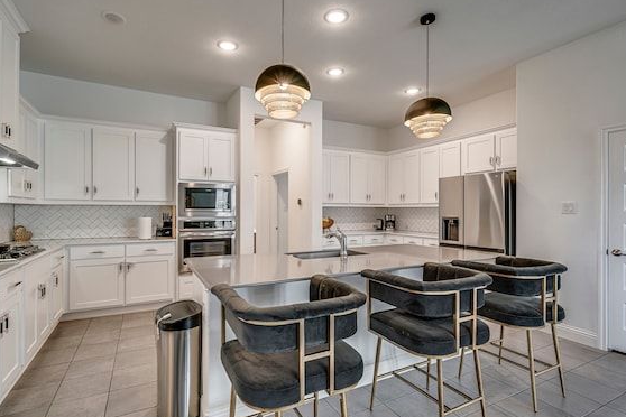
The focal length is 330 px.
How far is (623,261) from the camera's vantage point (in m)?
3.07

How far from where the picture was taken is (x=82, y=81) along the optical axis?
416 cm

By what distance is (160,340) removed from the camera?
6.50 ft

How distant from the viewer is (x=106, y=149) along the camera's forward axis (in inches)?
159

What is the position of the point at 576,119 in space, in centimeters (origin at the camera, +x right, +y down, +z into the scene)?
(256, -87, 333)

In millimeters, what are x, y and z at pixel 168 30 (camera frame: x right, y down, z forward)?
(-1338, -1645, 3016)

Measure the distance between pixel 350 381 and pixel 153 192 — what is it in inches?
148

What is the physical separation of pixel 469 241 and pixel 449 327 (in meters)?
2.58

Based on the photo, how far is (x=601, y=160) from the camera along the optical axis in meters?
3.14

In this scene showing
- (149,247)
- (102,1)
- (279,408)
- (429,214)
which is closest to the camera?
(279,408)

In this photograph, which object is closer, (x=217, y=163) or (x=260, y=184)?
(x=217, y=163)

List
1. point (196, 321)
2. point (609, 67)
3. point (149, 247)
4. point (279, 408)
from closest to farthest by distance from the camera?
point (279, 408)
point (196, 321)
point (609, 67)
point (149, 247)

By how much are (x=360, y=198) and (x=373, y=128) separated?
5.42 ft

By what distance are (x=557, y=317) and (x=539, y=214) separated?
1.66 m

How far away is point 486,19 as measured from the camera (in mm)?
2917

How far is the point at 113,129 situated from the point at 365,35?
319 cm

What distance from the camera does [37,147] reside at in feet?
11.9

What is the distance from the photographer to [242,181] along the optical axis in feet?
14.4

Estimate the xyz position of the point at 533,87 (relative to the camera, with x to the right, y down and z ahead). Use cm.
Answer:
(236, -130, 365)

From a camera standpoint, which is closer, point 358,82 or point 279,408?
point 279,408

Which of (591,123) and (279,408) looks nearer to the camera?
(279,408)

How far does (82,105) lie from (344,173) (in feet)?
12.9

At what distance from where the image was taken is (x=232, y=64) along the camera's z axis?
3.71m
